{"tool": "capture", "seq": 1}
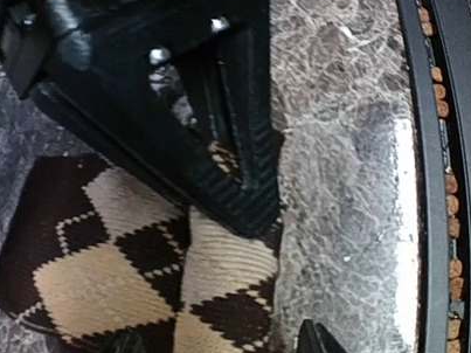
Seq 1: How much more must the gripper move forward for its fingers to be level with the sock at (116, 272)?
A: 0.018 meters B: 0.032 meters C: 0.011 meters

B

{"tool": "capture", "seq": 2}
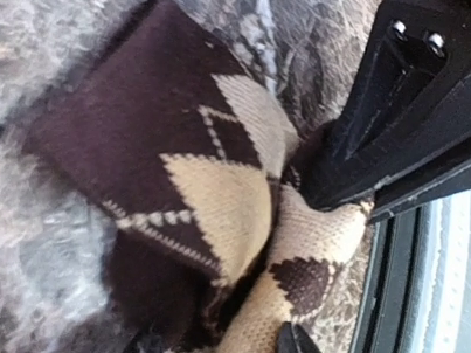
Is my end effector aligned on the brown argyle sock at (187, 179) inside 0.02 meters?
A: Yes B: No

B

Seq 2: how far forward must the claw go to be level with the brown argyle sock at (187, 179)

0.017 meters.

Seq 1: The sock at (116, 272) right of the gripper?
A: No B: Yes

A

